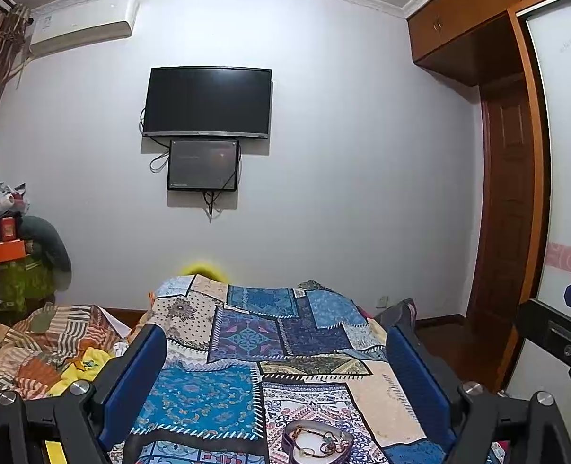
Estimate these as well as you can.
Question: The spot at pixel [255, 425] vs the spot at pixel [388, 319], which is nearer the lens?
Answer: I'd say the spot at pixel [255, 425].

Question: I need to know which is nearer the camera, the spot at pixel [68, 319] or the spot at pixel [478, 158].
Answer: The spot at pixel [68, 319] is closer to the camera.

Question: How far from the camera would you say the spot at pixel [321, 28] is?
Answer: Somewhere near 1.63 metres.

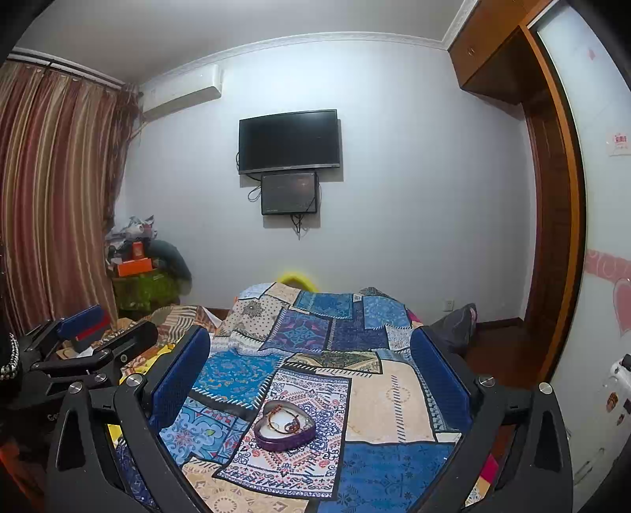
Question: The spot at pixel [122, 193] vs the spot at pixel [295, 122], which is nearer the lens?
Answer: I'd say the spot at pixel [295, 122].

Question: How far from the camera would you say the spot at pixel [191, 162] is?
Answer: Somewhere near 1.75 metres.

